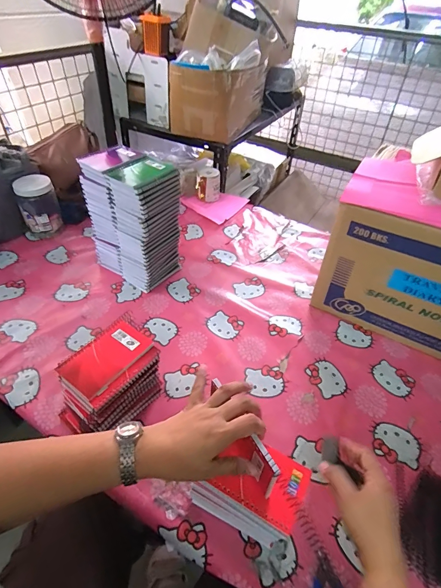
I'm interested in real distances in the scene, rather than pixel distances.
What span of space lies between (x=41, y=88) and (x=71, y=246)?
0.542 meters

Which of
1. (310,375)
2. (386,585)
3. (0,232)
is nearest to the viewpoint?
(386,585)

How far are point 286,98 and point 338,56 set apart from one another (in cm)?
33.6

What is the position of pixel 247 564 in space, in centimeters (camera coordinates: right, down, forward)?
(3.8, 37.3, 46.6)

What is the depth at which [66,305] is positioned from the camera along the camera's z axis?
0.805m

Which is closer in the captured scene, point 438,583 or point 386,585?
point 386,585

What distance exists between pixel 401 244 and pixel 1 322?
2.813 ft

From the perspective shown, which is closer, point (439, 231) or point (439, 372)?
point (439, 231)

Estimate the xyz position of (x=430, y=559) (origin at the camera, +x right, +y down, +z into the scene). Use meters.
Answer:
(0.294, 0.371, 0.471)

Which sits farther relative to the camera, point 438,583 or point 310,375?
point 310,375

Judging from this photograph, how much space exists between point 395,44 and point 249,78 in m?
0.750

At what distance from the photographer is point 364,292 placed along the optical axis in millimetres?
734

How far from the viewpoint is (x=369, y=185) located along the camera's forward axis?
65.6 cm

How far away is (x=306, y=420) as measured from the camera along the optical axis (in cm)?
62.2

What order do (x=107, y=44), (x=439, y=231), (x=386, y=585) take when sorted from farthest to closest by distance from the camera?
1. (x=107, y=44)
2. (x=439, y=231)
3. (x=386, y=585)

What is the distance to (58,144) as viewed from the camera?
1.076 meters

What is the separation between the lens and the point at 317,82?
1623 millimetres

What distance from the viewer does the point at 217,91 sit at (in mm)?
1034

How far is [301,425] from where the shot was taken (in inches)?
24.19

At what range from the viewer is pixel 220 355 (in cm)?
72.2

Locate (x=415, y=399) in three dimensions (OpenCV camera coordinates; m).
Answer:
(0.384, 0.207, 0.663)

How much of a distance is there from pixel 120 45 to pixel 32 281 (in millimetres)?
842

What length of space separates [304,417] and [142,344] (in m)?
0.328
